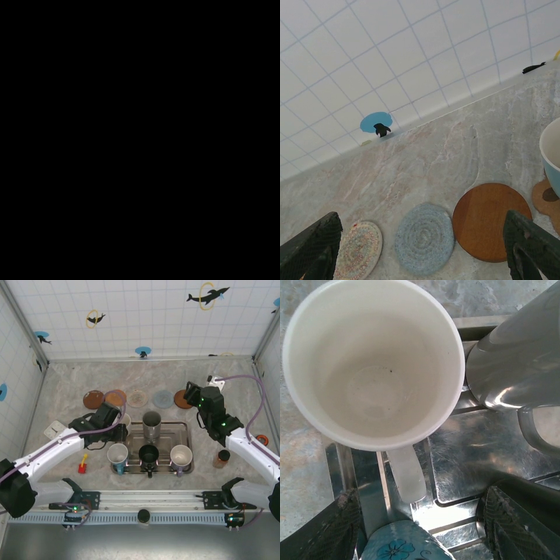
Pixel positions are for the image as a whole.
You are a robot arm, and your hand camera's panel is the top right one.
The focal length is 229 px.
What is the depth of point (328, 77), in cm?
50.0
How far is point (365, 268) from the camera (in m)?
0.362
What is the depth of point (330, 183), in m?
0.569
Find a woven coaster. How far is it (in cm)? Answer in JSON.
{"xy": [360, 250], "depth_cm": 39.0}
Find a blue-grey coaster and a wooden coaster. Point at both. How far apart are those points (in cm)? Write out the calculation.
Blue-grey coaster: at (423, 238), depth ~ 34.8 cm
Wooden coaster: at (485, 221), depth ~ 31.5 cm
Offset in the image plane ~ 9.2 cm
Depth offset = 34.8 - 31.5 = 3.3 cm
Distance = sqrt(offset in the image plane**2 + depth offset**2) = sqrt(9.2**2 + 3.3**2) = 9.8 cm
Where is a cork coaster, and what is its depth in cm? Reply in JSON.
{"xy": [555, 216], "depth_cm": 28.4}
